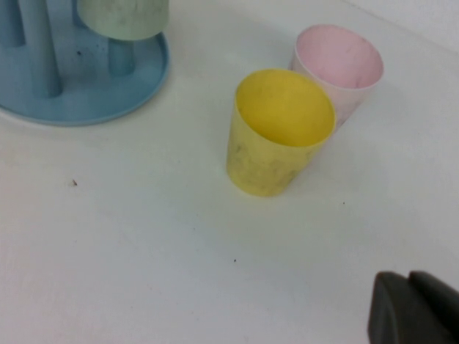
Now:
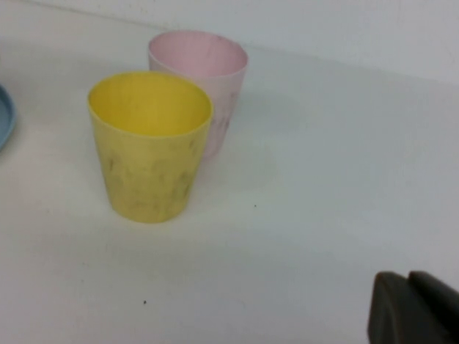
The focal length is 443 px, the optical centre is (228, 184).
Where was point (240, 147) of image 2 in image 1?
[350, 140]
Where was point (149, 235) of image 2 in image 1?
[251, 205]
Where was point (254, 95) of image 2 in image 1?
[380, 85]
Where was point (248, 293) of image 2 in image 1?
[316, 279]
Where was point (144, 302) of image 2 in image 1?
[235, 261]
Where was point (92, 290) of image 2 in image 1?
[200, 239]
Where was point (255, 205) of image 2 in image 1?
[345, 202]
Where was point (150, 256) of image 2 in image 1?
[248, 224]
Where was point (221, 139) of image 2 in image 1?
[334, 132]
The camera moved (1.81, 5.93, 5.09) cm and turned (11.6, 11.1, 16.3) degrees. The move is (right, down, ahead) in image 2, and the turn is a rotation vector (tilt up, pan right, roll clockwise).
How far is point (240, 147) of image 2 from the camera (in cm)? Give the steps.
In image 1: (350, 140)
Lens distortion: small
With the camera's turn undone = (350, 140) rotated by (-11.6, -11.1, -16.3) degrees = (258, 210)
Parallax in y = 210 - 147 = 63 px
Pixels from centre = 210 - 184 = 26 px
Depth = (focal length * move down - pixels from centre * move ahead) / parallax = (443 * 5.93 - 26 * 5.09) / 63 = (2626.99 - 132.34) / 63 = 2494.65 / 63 = 39.6 cm
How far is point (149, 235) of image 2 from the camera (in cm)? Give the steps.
In image 1: (251, 205)
Lens distortion: small
With the camera's turn undone = (251, 205) rotated by (-11.6, -11.1, -16.3) degrees = (183, 301)
Parallax in y = 301 - 235 = 66 px
Pixels from centre = 301 - 184 = 117 px
Depth = (focal length * move down - pixels from centre * move ahead) / parallax = (443 * 5.93 - 117 * 5.09) / 66 = (2626.99 - 595.53) / 66 = 2031.46 / 66 = 30.8 cm
